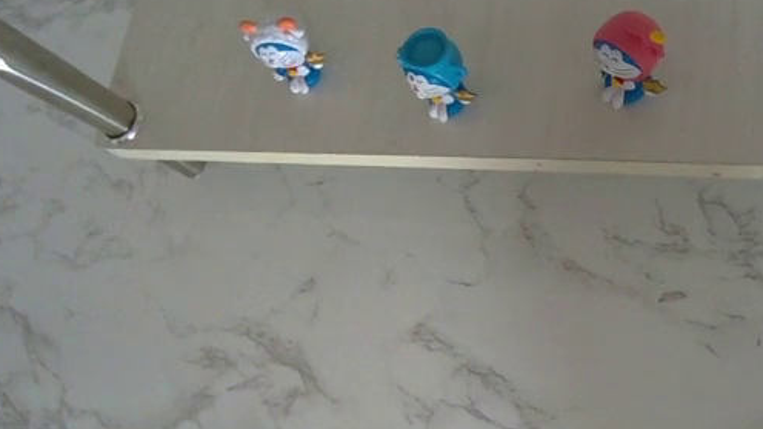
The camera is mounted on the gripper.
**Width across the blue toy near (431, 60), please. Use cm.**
2.7cm

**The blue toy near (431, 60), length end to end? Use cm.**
4.6cm

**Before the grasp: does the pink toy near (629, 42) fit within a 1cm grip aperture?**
no

